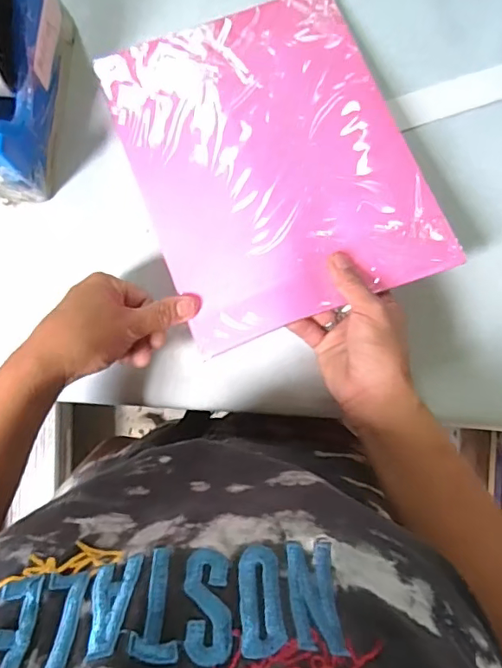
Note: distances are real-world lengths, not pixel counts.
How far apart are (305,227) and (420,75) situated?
7.67 inches

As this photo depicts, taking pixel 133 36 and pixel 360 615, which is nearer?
pixel 360 615

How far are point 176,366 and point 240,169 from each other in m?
0.170

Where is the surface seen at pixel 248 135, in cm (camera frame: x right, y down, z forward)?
(-0.2, -16.2, 43.2)

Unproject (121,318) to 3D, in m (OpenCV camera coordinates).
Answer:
(-0.090, -0.011, 0.367)

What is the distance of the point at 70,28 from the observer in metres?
0.450

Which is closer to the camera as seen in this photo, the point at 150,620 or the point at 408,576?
the point at 150,620

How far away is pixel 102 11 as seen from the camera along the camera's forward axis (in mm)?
460

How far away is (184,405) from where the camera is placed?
44.2cm

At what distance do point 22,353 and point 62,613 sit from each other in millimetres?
185

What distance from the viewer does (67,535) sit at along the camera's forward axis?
0.786ft

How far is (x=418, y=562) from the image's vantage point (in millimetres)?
235

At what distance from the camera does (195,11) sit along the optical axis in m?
0.470

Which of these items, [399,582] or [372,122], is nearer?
[399,582]

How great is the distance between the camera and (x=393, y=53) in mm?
469

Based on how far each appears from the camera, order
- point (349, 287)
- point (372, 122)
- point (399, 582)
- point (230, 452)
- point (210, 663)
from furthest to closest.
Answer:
point (372, 122), point (349, 287), point (230, 452), point (399, 582), point (210, 663)

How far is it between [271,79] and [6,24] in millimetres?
204

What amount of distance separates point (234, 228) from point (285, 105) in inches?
4.57

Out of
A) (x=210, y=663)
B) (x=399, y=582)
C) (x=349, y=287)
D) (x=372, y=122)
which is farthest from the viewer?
(x=372, y=122)

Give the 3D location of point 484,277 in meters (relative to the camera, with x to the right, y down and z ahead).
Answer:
(0.204, -0.050, 0.465)

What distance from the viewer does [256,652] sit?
179mm

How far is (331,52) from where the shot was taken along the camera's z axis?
0.449 meters

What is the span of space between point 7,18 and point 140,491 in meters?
0.345
